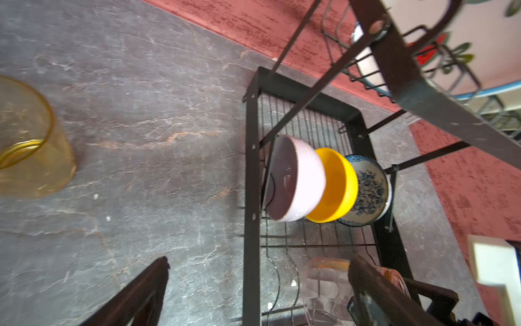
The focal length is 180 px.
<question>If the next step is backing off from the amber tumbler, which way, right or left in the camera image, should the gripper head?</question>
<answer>Right.</answer>
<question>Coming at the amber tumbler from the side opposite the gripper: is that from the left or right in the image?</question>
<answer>Left.</answer>
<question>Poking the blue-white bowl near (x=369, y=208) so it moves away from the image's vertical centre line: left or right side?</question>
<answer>Left.</answer>
